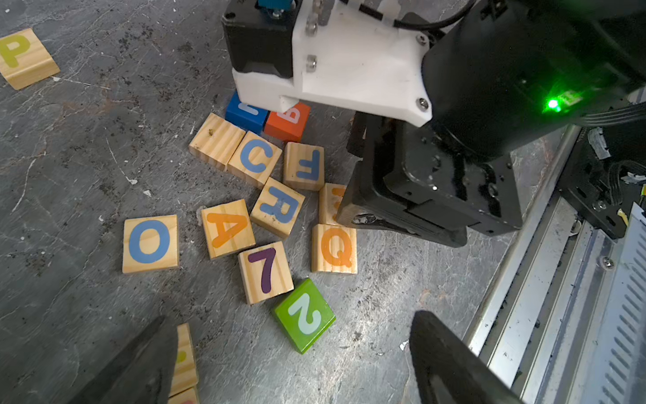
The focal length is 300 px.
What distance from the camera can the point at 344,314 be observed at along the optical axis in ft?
0.720

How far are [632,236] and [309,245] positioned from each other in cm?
33.9

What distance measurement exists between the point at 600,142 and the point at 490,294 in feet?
0.727

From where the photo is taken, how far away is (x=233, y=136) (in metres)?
0.210

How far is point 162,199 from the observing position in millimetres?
195

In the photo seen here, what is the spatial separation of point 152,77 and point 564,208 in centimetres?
39.8

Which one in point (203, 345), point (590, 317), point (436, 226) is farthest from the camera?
point (590, 317)

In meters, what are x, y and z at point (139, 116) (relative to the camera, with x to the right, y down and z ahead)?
(-0.136, -0.059, 0.204)

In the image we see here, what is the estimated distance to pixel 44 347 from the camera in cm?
15.7

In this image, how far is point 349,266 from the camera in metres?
0.214

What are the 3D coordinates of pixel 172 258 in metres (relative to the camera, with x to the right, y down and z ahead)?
(-0.091, 0.031, 0.176)

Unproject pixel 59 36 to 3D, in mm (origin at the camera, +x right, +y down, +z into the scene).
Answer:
(-201, -117, 197)

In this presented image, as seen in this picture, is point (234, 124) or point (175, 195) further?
point (234, 124)

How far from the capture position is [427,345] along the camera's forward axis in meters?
0.094

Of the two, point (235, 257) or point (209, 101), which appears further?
point (209, 101)

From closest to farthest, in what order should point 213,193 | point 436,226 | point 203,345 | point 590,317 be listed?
point 436,226 < point 203,345 < point 213,193 < point 590,317

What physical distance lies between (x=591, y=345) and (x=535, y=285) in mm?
56

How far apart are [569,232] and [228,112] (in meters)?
0.333

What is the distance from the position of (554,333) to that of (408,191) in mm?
232

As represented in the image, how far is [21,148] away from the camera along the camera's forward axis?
0.173 meters

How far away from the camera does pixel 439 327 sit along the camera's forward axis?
9.1 cm

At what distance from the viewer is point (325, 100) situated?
0.131m

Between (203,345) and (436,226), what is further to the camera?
(203,345)
